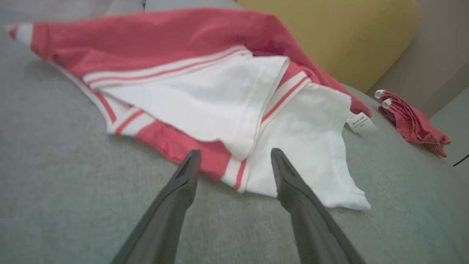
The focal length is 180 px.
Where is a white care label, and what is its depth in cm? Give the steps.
Pixel: (362, 125)
Opposite edges: (352, 129), (368, 117)
Size in the image = √((368 - 352)² + (129 - 117)²) = 20 px
Real size ≈ 2.5 cm
Depth = focal length × real size / size in the image = 180 × 2.5 / 20 = 22.5 cm
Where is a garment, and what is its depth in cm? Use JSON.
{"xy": [411, 122], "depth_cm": 33.7}
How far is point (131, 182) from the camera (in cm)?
9.7
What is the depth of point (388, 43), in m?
0.595
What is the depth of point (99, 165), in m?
0.097
